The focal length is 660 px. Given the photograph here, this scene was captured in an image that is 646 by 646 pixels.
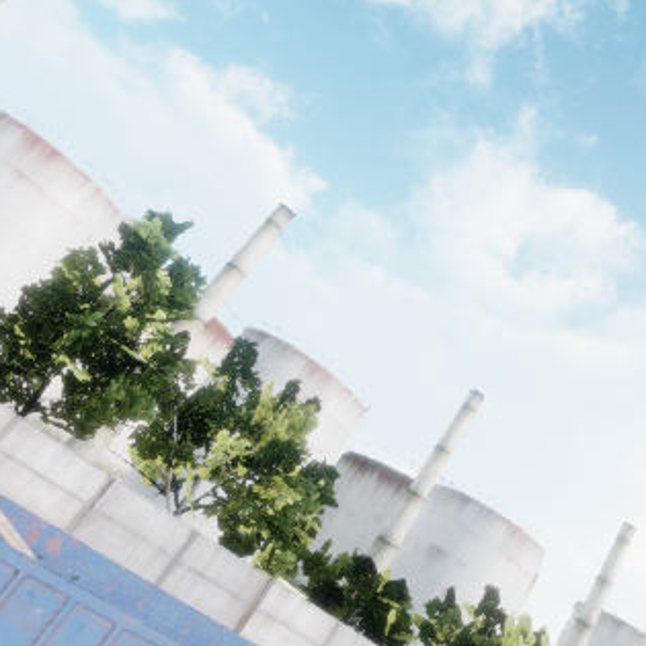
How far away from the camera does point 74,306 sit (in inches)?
833

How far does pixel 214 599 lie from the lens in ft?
67.3

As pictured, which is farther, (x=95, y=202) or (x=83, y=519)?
(x=95, y=202)

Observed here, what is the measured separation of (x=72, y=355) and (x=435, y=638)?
19828 mm

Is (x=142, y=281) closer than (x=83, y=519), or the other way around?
(x=83, y=519)

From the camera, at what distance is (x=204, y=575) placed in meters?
20.5

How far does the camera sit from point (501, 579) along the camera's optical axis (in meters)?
58.5

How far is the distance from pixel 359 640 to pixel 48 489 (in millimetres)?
10907

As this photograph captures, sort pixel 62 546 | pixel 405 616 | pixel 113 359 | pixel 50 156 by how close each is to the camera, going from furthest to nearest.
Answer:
pixel 50 156
pixel 405 616
pixel 113 359
pixel 62 546

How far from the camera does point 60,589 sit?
42.0ft

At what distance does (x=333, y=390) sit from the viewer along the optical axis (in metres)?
54.2

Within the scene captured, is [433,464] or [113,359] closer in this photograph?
[113,359]

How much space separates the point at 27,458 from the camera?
19.3 meters

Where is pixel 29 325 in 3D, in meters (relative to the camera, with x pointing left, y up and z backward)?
(8.03, -0.08, -20.39)

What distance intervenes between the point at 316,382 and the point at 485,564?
927 inches

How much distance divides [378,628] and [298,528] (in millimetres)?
5337

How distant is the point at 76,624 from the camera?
12900 millimetres

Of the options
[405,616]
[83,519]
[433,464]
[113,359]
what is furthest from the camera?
[433,464]

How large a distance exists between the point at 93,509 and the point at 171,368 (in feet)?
18.2

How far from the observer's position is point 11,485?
19107 millimetres

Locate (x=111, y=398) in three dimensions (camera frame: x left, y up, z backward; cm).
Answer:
(665, -252, -2315)

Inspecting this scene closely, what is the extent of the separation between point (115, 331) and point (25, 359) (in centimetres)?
285

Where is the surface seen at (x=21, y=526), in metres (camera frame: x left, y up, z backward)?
(6.71, -4.70, -16.62)
